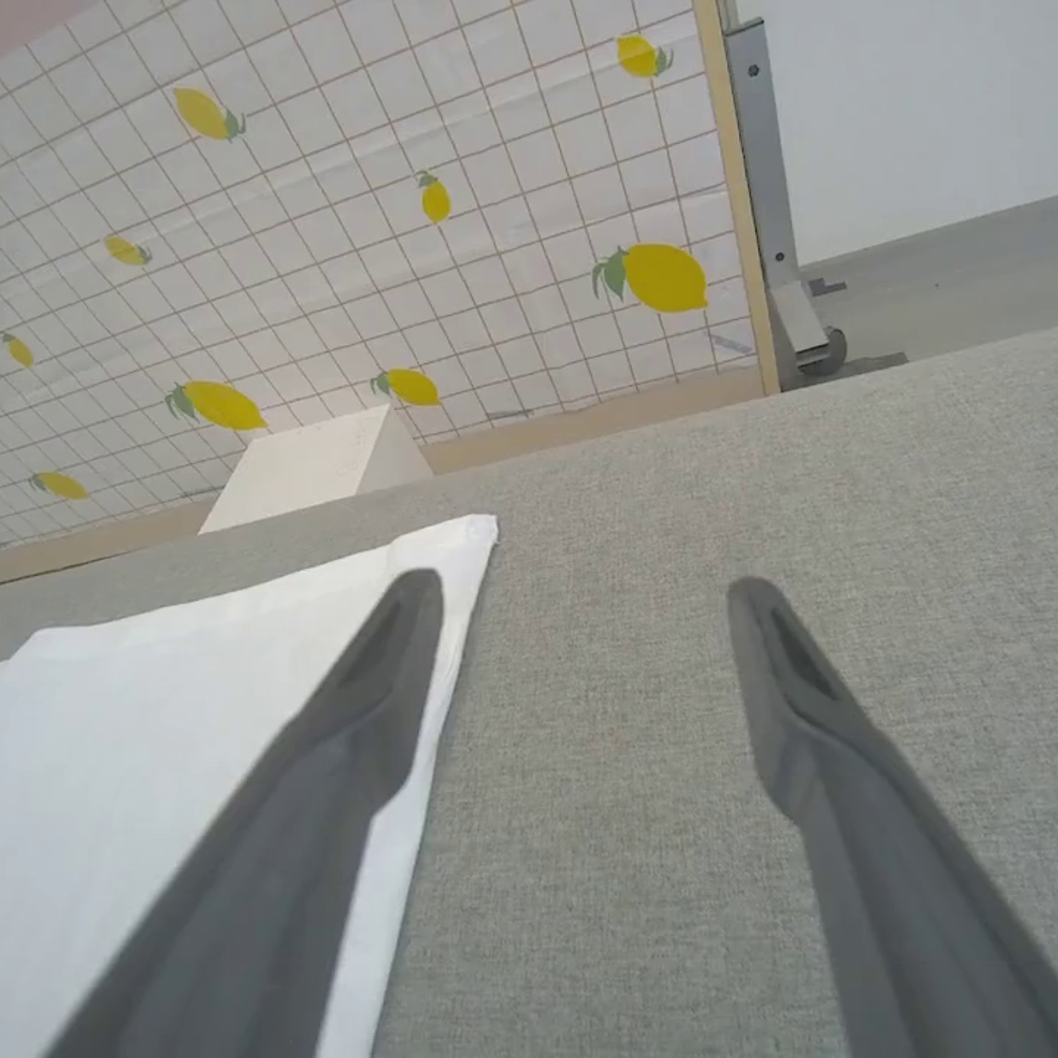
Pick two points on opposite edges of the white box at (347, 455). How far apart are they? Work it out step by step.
Actual size ≈ 24.0 cm
Opposite edges: (225, 486), (413, 439)
Apparent size = sqrt((413 - 225)^2 + (486 - 439)^2) = 194 px
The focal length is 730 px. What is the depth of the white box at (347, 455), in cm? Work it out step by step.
Depth = focal length * actual size / apparent size = 730 * 24.0 / 194 = 90.3 cm
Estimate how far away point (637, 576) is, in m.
0.273
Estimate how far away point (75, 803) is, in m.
0.283
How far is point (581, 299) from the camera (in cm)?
78.1
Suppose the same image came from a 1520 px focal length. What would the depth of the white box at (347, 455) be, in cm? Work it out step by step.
Depth = focal length * actual size / apparent size = 1520 * 24.0 / 194 = 188.0 cm
